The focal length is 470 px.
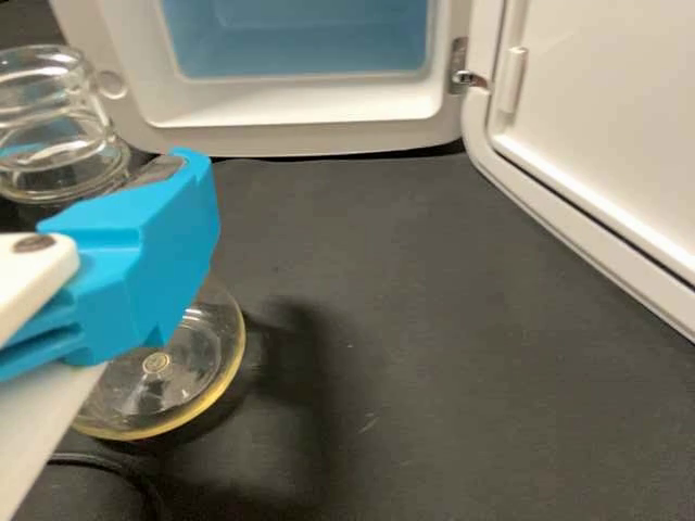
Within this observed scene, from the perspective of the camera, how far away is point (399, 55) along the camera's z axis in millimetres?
407

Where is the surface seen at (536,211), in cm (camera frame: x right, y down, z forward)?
(11.1, -2.9, 27.2)

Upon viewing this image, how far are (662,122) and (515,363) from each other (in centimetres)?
11.6

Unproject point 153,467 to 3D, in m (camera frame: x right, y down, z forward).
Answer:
(-0.075, 0.081, 0.188)

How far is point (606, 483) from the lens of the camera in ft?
0.562

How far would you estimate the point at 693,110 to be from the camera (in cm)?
18.0

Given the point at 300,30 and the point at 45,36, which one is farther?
the point at 45,36

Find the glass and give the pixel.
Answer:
(151, 369)

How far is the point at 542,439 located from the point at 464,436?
1.16 inches

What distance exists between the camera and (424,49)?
0.382 meters

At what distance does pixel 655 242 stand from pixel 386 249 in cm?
12.8

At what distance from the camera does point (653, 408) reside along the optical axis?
0.191m

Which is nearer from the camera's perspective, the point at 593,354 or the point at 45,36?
the point at 593,354

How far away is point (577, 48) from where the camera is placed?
221 mm

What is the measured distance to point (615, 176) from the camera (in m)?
0.222

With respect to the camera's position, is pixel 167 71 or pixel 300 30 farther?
pixel 300 30

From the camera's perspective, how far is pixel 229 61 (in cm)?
42.1

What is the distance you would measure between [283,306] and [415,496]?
11.1cm
